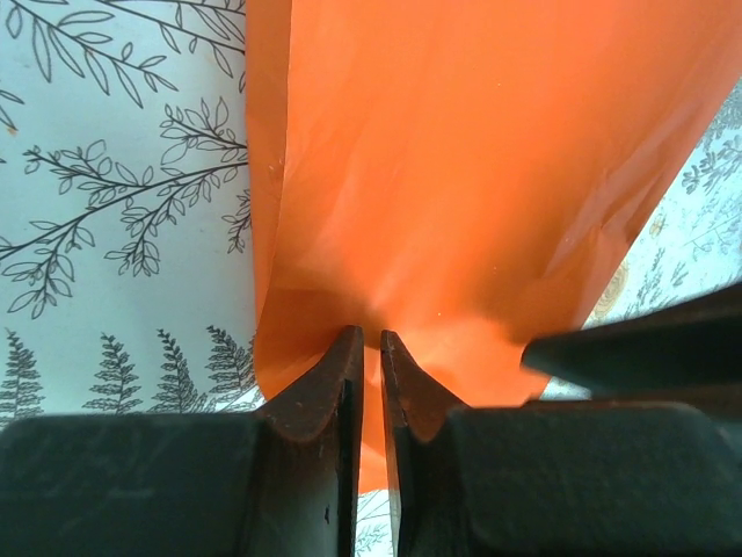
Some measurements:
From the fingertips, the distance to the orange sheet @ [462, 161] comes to 65 mm.
